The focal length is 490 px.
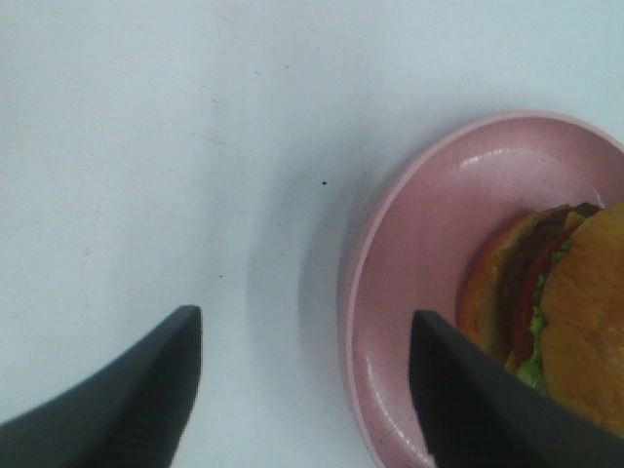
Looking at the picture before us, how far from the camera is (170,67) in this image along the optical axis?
0.207 metres

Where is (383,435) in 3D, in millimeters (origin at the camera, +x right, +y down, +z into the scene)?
(34, 105, 236)

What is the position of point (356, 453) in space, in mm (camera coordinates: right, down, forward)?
(21, 116, 240)

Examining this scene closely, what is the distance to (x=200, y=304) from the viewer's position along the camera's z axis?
0.707ft

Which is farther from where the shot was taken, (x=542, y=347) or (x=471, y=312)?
(x=471, y=312)

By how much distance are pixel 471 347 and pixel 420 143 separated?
0.160 metres

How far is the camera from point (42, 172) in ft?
0.638

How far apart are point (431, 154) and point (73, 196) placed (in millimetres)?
151

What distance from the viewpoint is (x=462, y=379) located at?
94 millimetres

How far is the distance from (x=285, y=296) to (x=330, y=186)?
0.056m

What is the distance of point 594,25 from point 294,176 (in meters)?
0.196

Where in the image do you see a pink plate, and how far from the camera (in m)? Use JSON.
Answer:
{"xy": [429, 235], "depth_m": 0.245}

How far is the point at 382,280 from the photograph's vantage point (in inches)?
9.37

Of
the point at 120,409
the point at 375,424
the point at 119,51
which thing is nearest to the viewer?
the point at 120,409

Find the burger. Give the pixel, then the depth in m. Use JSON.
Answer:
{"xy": [577, 310], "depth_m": 0.190}

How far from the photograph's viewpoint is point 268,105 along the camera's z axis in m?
0.221

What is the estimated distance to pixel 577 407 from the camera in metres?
0.196

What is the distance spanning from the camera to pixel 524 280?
0.221 metres

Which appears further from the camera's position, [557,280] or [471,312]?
[471,312]
